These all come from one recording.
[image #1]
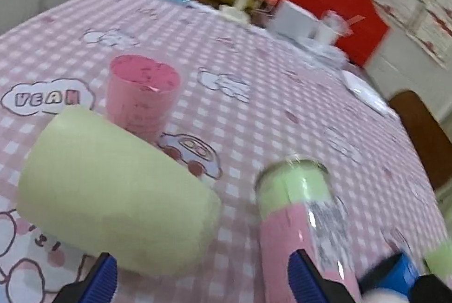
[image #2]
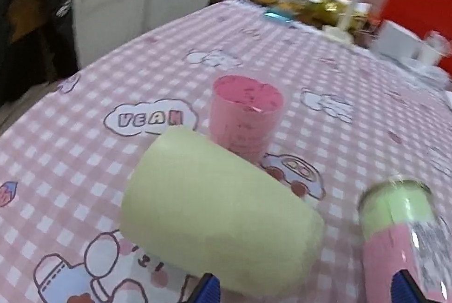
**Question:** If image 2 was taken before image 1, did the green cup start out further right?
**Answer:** yes

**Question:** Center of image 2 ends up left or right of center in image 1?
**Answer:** left

